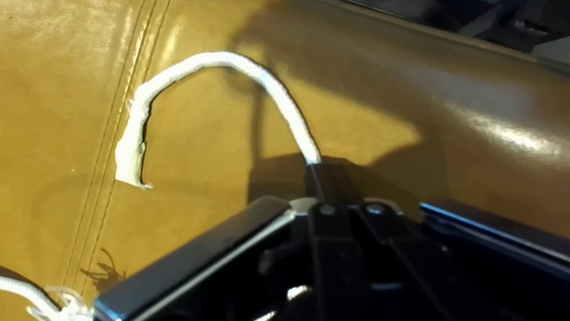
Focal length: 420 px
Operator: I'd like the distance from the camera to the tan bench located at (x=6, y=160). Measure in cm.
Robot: I'd estimate 21.6 cm.
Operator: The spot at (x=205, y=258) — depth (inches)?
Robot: I'd estimate 4.0 in.
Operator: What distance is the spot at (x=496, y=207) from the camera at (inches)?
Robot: The camera is 6.9 in from the spot at (x=496, y=207).
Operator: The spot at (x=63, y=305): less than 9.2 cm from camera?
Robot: No.
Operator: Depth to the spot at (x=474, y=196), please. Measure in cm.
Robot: Maybe 17.7 cm.
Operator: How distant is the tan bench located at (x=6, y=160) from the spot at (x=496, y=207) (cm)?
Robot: That's roughly 23.9 cm.
